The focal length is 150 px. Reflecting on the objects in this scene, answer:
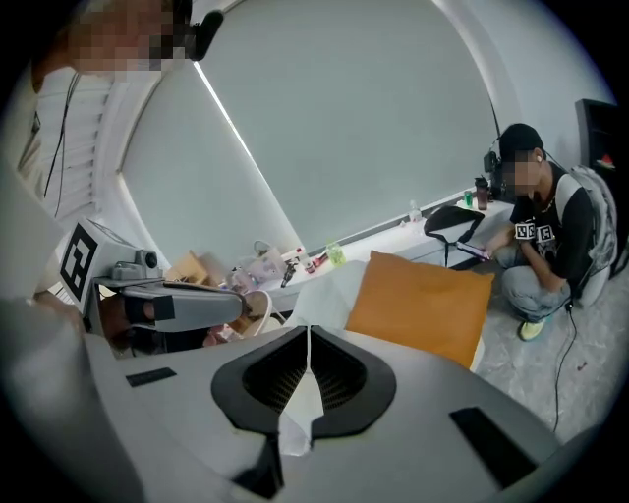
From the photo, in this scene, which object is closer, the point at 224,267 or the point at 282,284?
the point at 282,284

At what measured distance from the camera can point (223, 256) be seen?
4.099 feet

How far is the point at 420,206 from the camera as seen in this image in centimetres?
80.0

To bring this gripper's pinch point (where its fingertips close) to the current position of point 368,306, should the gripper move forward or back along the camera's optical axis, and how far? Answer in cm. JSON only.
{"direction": "forward", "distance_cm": 43.8}

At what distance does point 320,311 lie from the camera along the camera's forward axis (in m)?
0.627

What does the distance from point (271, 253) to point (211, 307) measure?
104.6 centimetres

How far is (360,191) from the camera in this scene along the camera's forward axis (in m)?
0.813

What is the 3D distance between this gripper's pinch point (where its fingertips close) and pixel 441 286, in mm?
529

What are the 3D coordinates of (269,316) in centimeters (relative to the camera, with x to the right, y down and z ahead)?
(-24.9, 35.2, 76.8)

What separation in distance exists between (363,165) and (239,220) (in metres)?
0.939

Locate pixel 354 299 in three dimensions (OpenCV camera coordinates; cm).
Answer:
(17.8, 20.7, 64.3)

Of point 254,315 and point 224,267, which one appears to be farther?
point 224,267

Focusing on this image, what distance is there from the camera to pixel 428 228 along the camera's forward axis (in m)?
0.738

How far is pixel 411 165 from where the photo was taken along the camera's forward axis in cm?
68.9

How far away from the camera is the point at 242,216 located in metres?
1.042

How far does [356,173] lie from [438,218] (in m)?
0.553

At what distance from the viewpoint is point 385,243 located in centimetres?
87.9

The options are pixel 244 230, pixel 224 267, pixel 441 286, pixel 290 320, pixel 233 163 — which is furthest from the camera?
pixel 224 267

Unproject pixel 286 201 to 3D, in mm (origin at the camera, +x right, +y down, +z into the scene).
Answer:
(-179, -327, 903)

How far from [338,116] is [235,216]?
959 mm

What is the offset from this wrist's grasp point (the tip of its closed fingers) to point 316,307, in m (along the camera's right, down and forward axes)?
(0.017, 0.188, 0.526)

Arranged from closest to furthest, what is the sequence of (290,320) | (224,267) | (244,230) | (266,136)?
(290,320) < (266,136) < (244,230) < (224,267)

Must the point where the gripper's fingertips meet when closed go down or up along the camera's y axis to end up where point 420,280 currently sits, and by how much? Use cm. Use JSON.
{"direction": "down", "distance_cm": 4.3}

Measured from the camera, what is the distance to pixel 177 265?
1055mm

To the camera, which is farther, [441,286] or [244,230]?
[244,230]

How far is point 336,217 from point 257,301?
77.1 centimetres

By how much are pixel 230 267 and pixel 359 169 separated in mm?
1336
